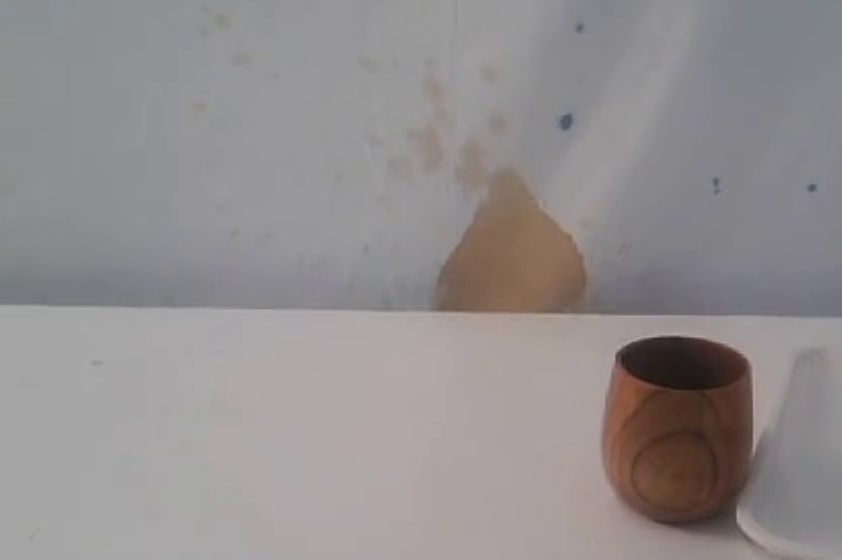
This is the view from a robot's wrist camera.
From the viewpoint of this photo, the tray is 46.1 centimetres away.
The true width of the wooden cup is 6.2 centimetres.
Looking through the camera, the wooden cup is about 39.9 centimetres away.
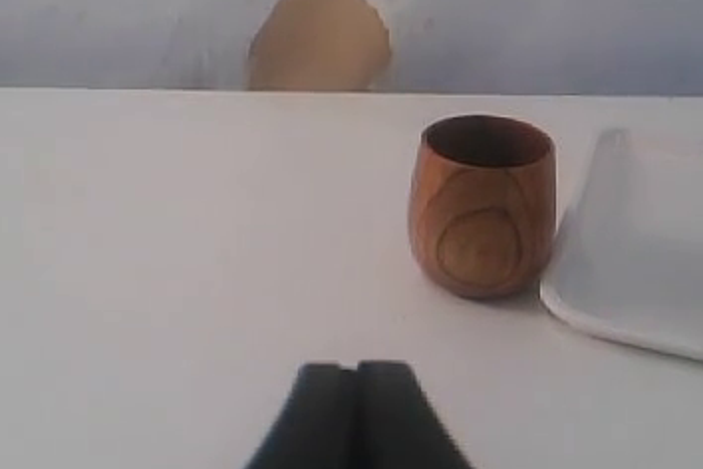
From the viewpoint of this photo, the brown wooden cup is 39.9 centimetres away.
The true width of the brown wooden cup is 6.1 centimetres.
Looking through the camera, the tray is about 44.9 centimetres away.
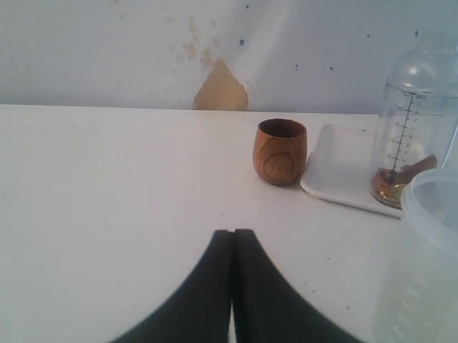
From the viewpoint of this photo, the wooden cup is 39.4 centimetres away.
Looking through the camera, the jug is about 20.8 centimetres away.
